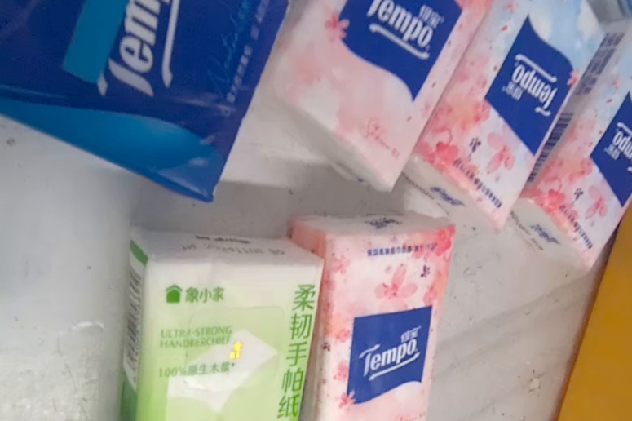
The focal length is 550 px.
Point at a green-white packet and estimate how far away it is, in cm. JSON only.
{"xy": [220, 321], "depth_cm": 14.4}
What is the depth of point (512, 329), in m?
0.25
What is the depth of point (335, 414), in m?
0.18
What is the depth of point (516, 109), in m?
0.17
